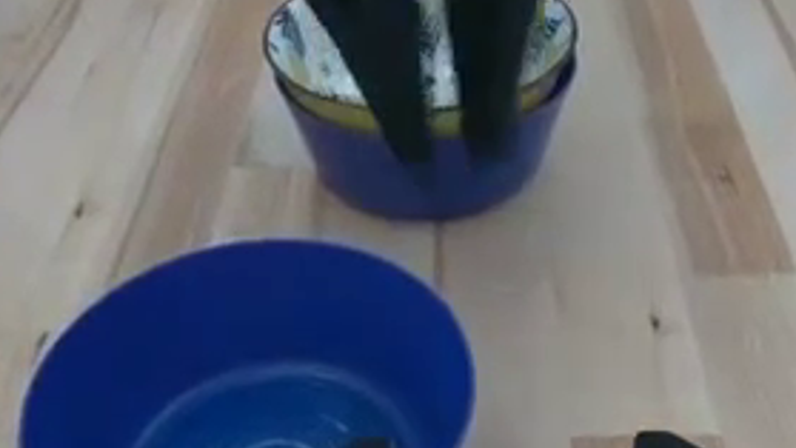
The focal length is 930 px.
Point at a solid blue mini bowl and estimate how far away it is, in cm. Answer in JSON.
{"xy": [275, 349], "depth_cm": 29.3}
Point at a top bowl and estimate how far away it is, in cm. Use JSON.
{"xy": [312, 72], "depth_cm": 34.8}
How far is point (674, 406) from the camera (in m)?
0.296
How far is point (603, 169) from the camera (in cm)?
38.9
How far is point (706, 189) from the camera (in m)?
0.377
